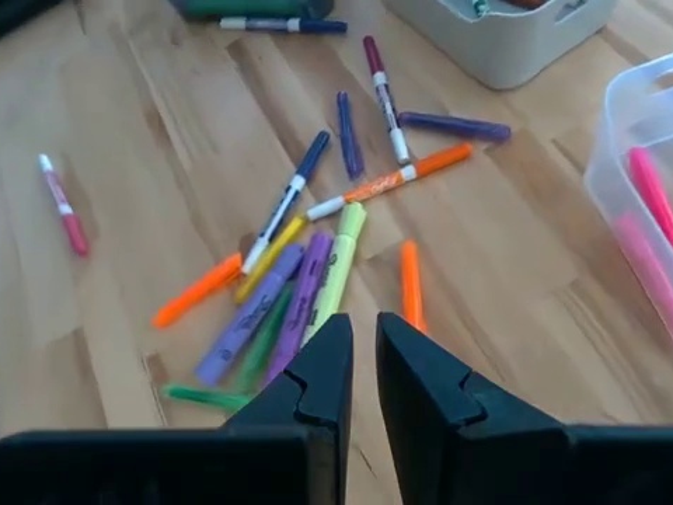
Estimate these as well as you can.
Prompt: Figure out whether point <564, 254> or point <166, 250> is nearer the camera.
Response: Point <564, 254>

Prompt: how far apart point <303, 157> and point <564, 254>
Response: Approx. 214mm

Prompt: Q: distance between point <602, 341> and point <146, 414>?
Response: Approx. 317mm

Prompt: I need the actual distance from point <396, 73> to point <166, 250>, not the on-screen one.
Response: Approx. 251mm

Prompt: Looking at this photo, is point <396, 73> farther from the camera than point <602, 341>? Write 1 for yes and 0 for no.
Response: 1

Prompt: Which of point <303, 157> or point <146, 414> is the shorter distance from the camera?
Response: Point <146, 414>

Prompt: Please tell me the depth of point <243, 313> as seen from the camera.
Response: Approx. 331mm

